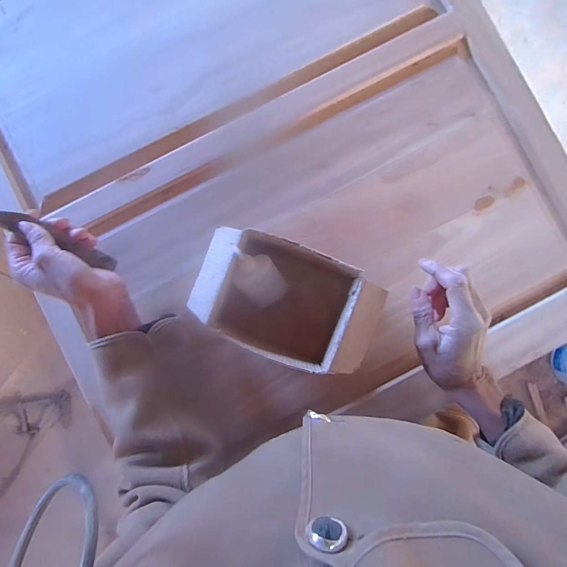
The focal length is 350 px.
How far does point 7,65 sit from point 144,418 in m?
0.495

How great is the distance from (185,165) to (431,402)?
438 mm

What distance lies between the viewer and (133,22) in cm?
46.8

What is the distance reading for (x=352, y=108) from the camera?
455 mm

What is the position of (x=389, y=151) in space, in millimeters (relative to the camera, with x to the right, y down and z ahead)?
(136, -170, 450)

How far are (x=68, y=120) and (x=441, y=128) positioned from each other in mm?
490

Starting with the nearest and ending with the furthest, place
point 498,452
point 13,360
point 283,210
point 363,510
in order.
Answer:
point 363,510 < point 498,452 < point 283,210 < point 13,360

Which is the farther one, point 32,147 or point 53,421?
point 53,421

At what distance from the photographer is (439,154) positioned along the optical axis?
45.1 cm

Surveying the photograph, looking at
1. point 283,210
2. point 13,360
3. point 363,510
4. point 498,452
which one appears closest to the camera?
point 363,510

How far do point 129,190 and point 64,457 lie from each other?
5.914 feet

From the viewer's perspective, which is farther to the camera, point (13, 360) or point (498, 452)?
point (13, 360)

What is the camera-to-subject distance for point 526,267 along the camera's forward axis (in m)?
0.446

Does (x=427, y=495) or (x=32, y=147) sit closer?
(x=427, y=495)

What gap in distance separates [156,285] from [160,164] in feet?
0.516

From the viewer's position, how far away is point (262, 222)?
1.475 feet

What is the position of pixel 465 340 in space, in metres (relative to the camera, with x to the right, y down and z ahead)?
(0.176, 0.055, 0.338)

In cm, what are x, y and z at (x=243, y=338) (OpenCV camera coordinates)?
(-4.6, 6.4, 40.7)

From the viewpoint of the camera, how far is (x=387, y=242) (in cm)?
44.8

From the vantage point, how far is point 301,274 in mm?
409

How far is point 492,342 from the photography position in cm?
44.1

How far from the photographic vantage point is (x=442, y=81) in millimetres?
458

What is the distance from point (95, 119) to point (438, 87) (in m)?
0.456
